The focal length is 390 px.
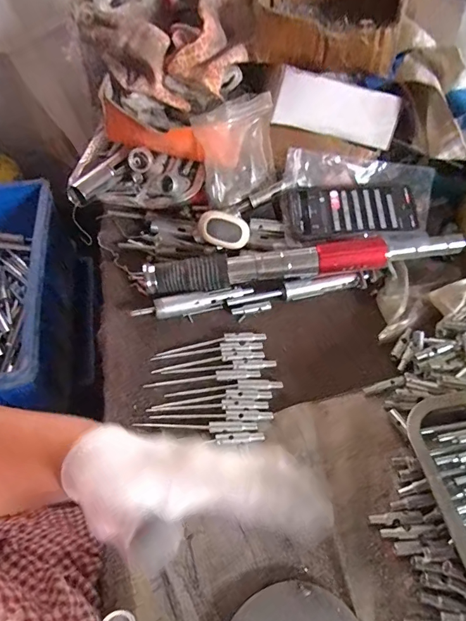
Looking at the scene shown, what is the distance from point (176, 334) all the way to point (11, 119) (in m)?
0.972

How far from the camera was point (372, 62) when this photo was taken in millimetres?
501

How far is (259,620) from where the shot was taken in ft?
0.975

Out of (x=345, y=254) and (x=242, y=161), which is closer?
(x=345, y=254)

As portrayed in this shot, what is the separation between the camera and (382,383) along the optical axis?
17.28 inches

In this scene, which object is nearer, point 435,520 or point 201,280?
point 435,520

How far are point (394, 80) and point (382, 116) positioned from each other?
0.140 feet

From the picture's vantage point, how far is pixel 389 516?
0.353 m

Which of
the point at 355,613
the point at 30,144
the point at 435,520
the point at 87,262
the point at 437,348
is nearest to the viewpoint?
the point at 355,613

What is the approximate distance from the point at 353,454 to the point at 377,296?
21.7 centimetres

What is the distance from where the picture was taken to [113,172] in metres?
0.561

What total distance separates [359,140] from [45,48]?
0.811 metres

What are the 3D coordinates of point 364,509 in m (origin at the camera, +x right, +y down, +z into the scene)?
(0.128, 0.194, 0.358)

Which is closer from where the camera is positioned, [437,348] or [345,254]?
[437,348]

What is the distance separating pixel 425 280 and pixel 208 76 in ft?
1.236

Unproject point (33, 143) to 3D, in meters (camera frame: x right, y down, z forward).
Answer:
(-0.556, -0.457, 1.163)

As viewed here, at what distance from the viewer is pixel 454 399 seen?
0.376m

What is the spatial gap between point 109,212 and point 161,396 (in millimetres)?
308

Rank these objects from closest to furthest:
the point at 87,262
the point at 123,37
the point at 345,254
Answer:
the point at 345,254
the point at 123,37
the point at 87,262

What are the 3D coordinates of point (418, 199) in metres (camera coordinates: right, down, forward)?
(0.244, -0.143, 0.527)

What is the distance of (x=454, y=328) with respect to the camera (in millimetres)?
463

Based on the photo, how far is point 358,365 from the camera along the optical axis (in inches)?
18.23

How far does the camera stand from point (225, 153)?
54.1cm
